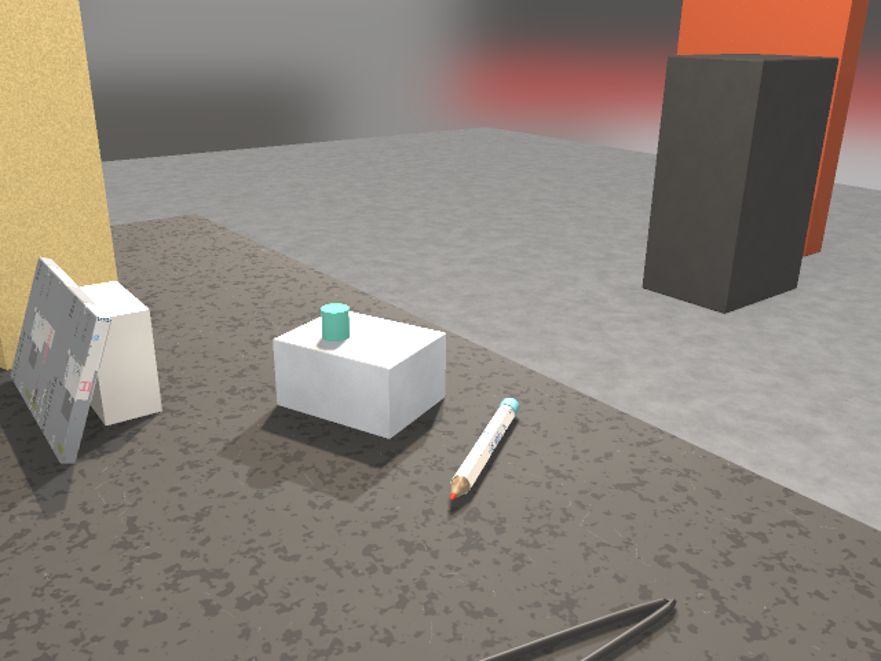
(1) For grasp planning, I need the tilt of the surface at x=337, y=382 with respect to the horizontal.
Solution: 90 deg
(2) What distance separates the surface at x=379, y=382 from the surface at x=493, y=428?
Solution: 6.5 centimeters
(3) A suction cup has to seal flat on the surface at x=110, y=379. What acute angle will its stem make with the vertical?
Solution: 90 deg
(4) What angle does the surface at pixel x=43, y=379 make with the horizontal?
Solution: 69 deg
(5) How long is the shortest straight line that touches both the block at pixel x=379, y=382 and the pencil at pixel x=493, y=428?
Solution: 3.8 centimeters
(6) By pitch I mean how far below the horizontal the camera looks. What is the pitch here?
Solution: 21 deg
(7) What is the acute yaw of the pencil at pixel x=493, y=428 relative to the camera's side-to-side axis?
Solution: 70 deg
